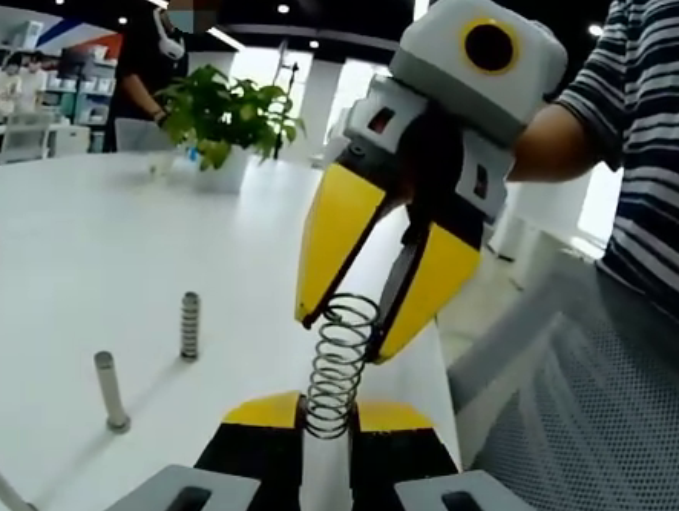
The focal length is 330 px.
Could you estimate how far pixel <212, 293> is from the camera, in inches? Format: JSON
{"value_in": 13.2}

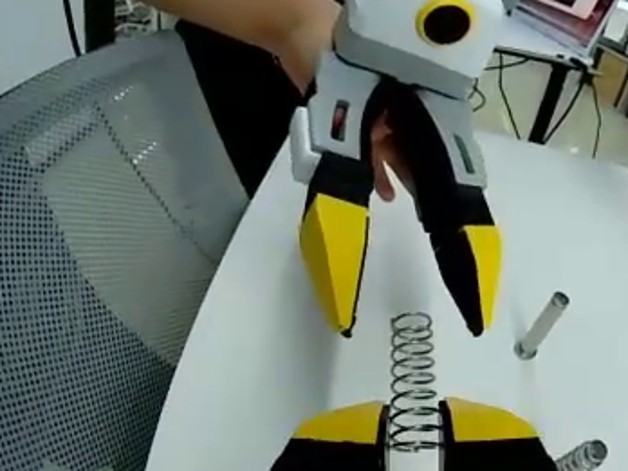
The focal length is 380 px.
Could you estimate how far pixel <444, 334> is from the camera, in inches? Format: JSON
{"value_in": 9.5}

